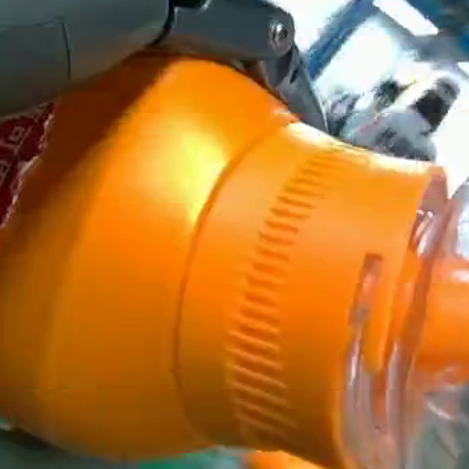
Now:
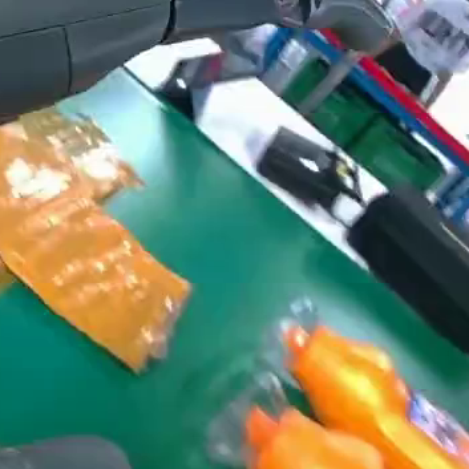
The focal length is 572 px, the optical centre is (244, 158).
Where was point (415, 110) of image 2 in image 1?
hidden
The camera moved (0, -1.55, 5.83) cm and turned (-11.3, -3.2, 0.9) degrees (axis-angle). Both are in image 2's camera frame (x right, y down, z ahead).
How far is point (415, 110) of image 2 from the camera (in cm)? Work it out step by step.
Same point in image 1: hidden, so can't triangulate
Estimated depth: about 232.3 cm
